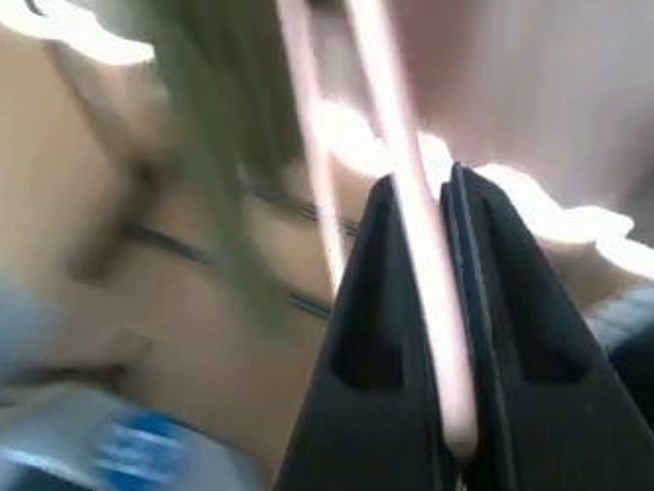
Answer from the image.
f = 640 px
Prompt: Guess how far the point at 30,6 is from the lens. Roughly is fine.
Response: 110 centimetres

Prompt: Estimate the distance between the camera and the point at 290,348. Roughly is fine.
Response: 108 centimetres

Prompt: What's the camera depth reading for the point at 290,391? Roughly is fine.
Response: 105 centimetres

